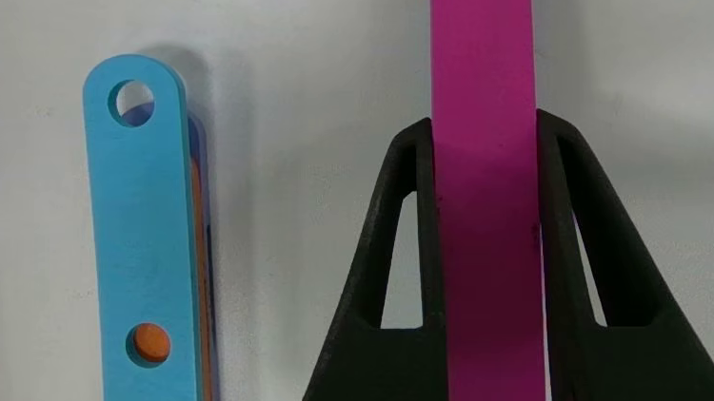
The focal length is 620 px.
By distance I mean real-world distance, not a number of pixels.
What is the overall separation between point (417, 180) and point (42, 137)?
0.285 feet

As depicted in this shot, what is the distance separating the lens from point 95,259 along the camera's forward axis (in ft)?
0.440

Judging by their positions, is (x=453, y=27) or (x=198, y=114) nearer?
(x=453, y=27)

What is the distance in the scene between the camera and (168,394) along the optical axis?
0.135 m

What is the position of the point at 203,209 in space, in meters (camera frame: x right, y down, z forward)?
(-0.033, 0.002, 0.142)

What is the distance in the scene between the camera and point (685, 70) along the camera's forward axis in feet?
0.405

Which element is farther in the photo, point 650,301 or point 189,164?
point 189,164

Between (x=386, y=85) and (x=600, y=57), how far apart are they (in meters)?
0.046

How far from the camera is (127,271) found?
13.4 centimetres

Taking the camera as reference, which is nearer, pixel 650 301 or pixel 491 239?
pixel 650 301

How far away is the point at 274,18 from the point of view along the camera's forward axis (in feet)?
0.449

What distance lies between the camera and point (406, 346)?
0.277ft

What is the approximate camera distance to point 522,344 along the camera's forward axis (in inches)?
4.56

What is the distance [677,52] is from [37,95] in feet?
0.463

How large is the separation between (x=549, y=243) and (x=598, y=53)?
5.0 cm

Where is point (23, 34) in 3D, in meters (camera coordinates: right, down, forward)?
(-0.074, -0.037, 0.146)

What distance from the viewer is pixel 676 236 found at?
12.6cm

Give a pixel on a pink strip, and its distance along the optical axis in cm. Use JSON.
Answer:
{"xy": [481, 6], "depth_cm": 11.7}
